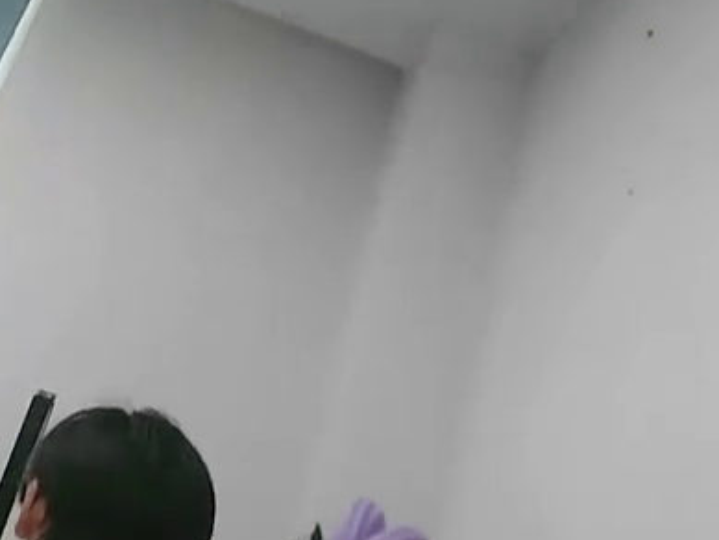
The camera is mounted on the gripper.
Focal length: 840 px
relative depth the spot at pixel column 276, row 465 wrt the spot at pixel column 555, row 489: 0.65 m
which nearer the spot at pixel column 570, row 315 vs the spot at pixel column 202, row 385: The spot at pixel column 570, row 315
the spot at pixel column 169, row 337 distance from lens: 2.16 m
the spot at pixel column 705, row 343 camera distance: 1.21 m
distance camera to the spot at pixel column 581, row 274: 1.63 m
